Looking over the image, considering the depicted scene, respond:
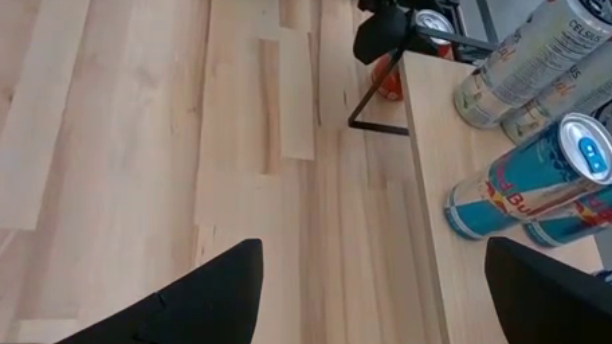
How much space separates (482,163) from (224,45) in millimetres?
353

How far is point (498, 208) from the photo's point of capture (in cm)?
32.7

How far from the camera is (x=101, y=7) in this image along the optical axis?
0.540 m

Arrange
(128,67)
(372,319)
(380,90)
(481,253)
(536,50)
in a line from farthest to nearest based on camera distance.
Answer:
1. (380,90)
2. (128,67)
3. (372,319)
4. (481,253)
5. (536,50)

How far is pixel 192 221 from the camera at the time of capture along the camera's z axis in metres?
0.459

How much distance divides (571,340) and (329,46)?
593 millimetres

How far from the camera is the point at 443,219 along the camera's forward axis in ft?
1.228

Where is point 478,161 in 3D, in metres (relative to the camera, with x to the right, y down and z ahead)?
(0.170, -0.010, 0.416)

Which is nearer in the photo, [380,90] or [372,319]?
[372,319]

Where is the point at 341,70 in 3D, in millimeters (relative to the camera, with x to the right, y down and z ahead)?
(52, -143, 614)

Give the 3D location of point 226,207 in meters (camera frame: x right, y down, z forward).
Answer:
(-0.085, 0.039, 0.476)

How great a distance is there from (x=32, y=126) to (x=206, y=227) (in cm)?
19.8

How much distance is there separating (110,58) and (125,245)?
0.730 feet

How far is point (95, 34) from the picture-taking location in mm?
523

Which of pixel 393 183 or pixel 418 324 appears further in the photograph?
pixel 393 183

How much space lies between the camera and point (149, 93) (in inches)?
20.05

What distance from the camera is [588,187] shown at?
269mm

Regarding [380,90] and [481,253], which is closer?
[481,253]

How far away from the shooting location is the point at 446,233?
0.369 meters

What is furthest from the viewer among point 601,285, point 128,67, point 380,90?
point 380,90

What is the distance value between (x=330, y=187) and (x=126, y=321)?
1.519ft

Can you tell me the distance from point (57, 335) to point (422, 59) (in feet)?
1.409

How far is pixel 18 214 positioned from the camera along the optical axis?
0.416m
